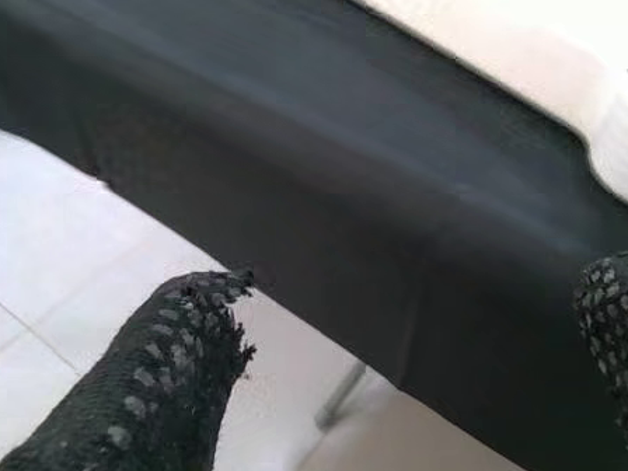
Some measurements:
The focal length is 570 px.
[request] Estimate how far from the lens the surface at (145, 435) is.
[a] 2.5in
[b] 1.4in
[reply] [a]
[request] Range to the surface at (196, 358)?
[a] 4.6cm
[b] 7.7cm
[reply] [b]
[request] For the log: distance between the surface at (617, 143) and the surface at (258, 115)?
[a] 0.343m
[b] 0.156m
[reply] [b]
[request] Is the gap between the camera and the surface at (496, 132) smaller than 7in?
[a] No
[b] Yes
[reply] [a]
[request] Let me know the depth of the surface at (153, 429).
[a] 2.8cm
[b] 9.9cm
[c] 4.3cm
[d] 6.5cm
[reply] [d]
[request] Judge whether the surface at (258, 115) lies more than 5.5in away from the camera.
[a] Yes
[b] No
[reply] [a]
